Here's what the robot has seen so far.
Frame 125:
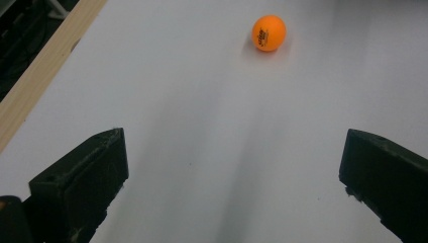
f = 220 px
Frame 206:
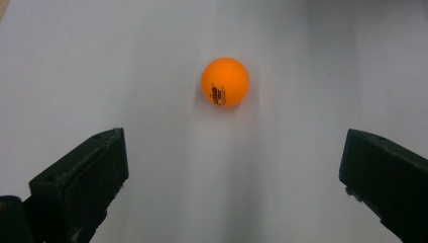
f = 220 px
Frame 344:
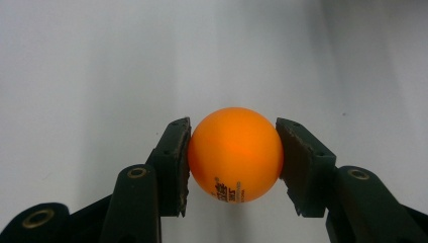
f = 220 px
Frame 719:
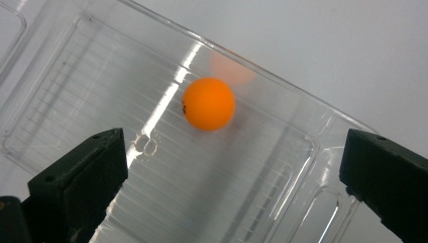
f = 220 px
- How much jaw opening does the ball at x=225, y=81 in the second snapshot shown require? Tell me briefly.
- Somewhere near 4 cm.
